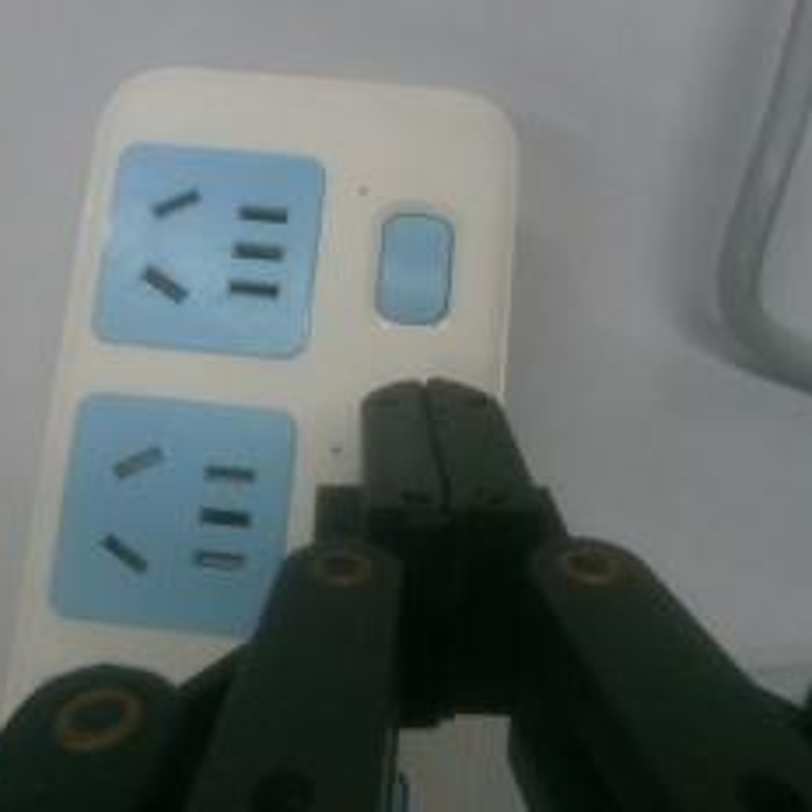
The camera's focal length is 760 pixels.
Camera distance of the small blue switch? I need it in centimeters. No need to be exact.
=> 12
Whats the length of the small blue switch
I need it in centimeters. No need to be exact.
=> 2
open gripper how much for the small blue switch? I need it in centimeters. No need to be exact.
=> 1
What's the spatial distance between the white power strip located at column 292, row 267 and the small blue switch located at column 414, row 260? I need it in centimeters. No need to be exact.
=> 2
